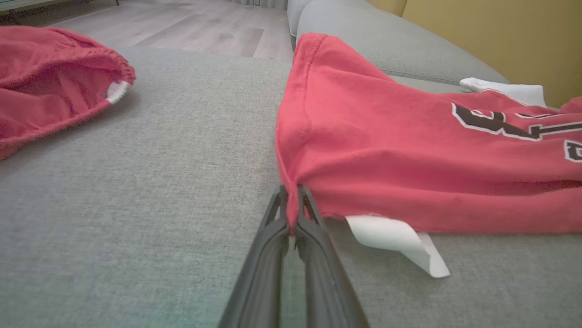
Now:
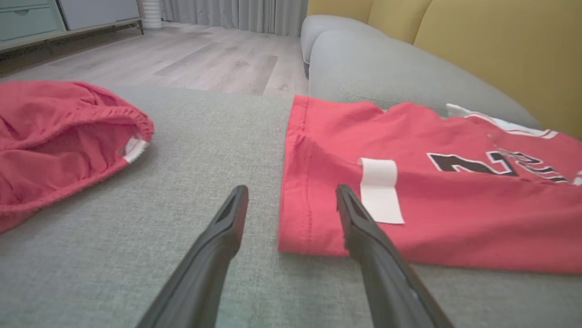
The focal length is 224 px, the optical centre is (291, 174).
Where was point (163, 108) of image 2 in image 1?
[143, 63]
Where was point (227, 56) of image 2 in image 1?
[209, 28]
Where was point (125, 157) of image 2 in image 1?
[107, 99]
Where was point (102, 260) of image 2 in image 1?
[89, 186]
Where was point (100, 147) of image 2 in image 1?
[81, 90]
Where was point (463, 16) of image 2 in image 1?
out of view
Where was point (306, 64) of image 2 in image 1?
[293, 36]
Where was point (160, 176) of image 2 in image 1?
[144, 118]
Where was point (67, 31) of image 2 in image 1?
[36, 1]
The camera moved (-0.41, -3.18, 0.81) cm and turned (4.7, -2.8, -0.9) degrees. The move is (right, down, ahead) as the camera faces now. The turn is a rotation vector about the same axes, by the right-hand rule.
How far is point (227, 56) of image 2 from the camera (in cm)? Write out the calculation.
Match in image 1: (209, 28)
Lens distortion: small
Without the rotation = (209, 28) rotated by (-4.7, 2.8, 0.9) degrees = (227, 54)
Disparity in y = 54 - 56 = -2 px, too small to triangulate
Estimated depth ~ 187.5 cm
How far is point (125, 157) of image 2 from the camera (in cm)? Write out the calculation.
Match in image 1: (107, 99)
Lens distortion: too large to triangulate
Estimated depth ~ 16.2 cm
